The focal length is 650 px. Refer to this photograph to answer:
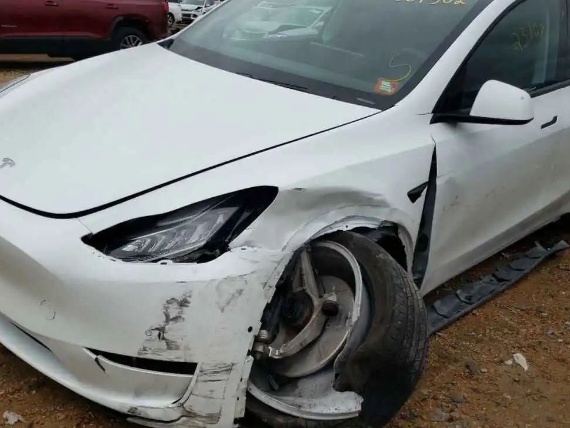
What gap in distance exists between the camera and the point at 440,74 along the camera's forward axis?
2.64 meters

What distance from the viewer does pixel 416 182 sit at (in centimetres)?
251

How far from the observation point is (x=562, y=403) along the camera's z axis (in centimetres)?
269

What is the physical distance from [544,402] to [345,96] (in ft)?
5.01

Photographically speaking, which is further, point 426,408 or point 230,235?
point 426,408

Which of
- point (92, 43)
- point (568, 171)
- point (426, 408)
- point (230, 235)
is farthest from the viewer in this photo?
point (92, 43)

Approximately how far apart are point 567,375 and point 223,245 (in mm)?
1873

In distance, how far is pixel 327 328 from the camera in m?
2.20

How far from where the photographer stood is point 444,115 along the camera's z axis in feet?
8.68

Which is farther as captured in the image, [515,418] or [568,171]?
[568,171]

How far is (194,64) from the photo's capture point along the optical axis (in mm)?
2993

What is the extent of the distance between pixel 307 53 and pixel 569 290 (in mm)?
2132

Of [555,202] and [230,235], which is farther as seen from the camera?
[555,202]

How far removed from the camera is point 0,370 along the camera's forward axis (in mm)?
2463

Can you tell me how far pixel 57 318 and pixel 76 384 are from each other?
24 cm

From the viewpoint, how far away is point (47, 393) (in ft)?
7.70

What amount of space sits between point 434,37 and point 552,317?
166cm

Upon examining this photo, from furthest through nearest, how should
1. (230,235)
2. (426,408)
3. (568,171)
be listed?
(568,171), (426,408), (230,235)

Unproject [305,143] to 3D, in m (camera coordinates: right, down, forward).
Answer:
(0.07, -0.24, 2.22)

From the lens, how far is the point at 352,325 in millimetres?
2067

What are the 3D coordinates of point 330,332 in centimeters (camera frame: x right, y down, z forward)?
(16, 40, 219)

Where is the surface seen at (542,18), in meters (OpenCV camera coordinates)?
(1.35, -1.02, 3.38)

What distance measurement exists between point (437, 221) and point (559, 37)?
1.58 meters
